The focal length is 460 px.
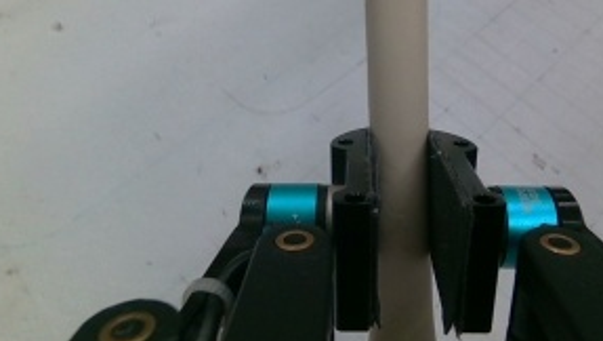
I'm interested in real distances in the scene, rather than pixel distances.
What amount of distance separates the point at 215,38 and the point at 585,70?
0.223m

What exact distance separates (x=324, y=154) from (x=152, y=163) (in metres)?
0.086

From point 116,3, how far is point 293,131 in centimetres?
14.3

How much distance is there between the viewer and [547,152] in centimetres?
23.2

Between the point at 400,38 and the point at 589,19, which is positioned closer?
the point at 400,38

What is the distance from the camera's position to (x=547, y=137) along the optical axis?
0.236 metres

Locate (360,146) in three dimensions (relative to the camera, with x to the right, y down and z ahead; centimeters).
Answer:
(1.2, -0.5, 8.9)

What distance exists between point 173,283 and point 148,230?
28 mm

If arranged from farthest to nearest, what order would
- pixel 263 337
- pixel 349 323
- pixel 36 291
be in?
pixel 36 291, pixel 349 323, pixel 263 337

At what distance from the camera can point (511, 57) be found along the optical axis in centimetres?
26.1

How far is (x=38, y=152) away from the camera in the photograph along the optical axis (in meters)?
0.242

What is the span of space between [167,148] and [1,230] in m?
0.079

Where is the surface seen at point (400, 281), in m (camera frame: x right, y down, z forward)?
(0.021, 0.023, 0.094)

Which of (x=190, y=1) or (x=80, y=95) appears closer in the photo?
(x=80, y=95)

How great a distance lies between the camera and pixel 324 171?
9.08 inches

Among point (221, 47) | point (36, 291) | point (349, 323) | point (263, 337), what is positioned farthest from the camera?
point (221, 47)

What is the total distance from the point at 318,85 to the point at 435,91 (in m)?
0.067

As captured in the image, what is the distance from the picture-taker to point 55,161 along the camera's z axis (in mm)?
240

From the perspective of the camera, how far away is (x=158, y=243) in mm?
218

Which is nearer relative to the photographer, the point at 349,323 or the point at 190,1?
the point at 349,323

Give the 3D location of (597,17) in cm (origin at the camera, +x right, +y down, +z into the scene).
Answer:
(19.5, -10.0, 27.5)

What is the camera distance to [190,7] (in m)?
0.285

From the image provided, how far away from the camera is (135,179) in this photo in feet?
0.766
